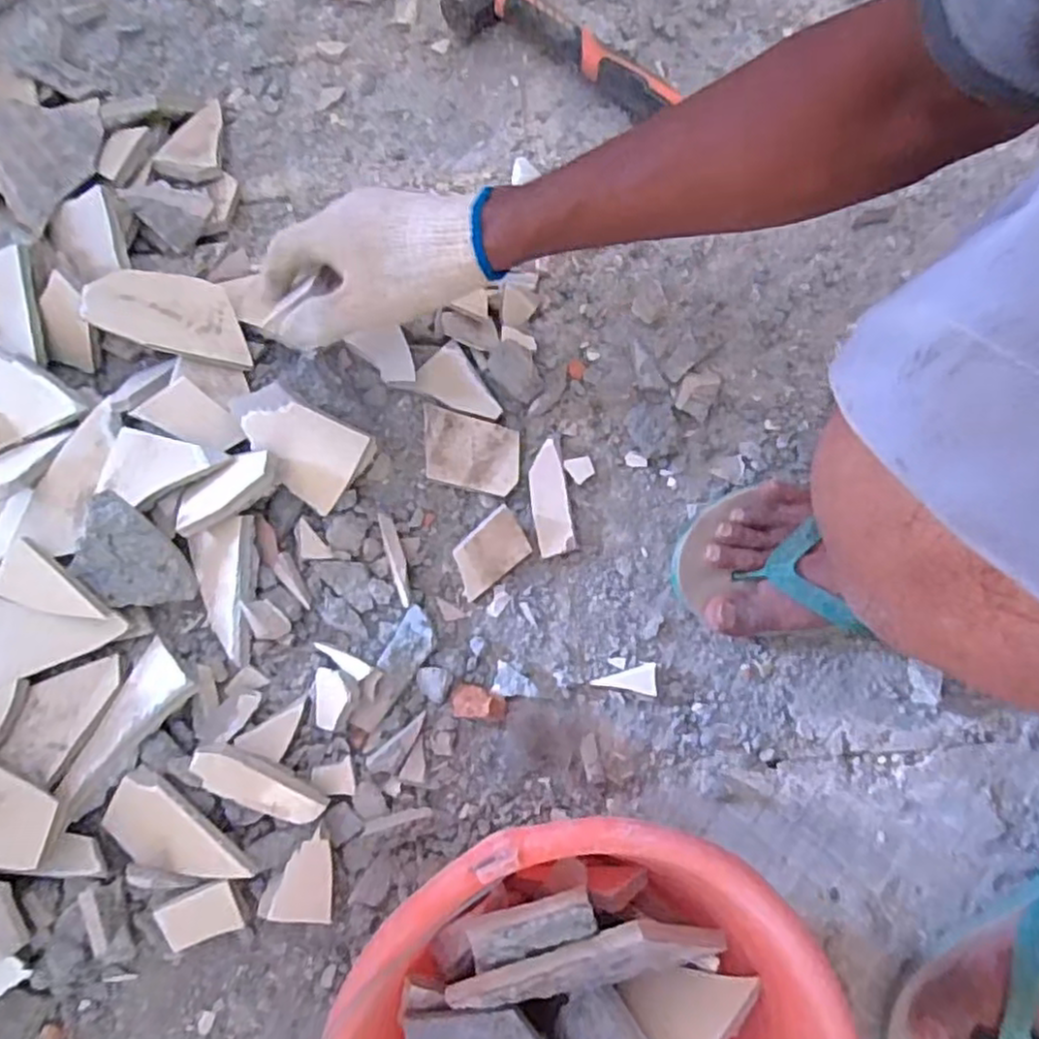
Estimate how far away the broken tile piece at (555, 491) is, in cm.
54.8
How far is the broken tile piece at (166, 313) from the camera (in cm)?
54.8
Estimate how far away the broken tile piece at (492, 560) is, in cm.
53.7
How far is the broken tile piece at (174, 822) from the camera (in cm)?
48.4
